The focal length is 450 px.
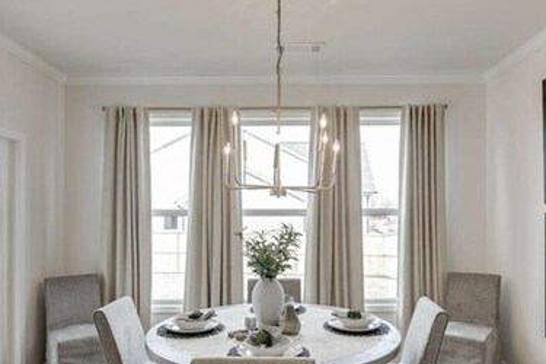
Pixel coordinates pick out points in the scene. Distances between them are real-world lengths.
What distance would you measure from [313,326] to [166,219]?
2.26m

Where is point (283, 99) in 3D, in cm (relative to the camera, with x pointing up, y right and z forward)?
(79, 10, 445)

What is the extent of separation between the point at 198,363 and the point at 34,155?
10.2 feet

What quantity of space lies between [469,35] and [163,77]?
2717 mm

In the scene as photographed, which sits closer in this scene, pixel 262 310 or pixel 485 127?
pixel 262 310

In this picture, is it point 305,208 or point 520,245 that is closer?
point 520,245

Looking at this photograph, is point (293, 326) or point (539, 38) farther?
point (539, 38)

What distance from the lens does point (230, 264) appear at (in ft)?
13.7

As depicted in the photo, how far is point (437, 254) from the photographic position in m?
4.11

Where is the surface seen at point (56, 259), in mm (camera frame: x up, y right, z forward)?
(-747, -2054, 4235)

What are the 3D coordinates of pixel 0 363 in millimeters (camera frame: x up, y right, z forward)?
(-1452, -2173, 3505)

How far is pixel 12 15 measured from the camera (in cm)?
319

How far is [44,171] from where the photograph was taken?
4.13 meters

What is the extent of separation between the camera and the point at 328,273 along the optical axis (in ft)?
13.5

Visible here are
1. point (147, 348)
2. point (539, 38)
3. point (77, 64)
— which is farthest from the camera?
point (77, 64)

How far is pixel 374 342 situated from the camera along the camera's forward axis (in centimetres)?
237

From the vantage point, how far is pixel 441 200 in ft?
13.9

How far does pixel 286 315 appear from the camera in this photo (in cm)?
265

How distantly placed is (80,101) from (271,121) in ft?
6.19

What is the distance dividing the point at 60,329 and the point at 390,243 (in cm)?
308

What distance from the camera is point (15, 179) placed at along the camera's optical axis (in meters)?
3.76

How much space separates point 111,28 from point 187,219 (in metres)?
1.80

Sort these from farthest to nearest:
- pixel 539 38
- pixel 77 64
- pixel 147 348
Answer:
pixel 77 64, pixel 539 38, pixel 147 348
